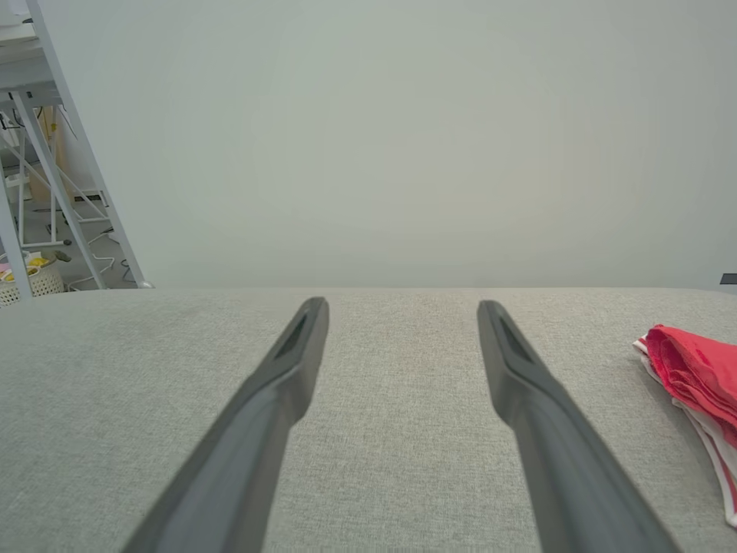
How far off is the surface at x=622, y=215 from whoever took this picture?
572 millimetres

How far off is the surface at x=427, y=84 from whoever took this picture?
555 millimetres

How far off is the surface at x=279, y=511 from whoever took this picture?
229 millimetres

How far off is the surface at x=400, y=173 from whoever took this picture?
628 millimetres

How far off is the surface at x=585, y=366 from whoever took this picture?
310 millimetres

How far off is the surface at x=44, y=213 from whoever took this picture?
2516 millimetres

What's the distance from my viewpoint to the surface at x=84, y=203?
2899 millimetres

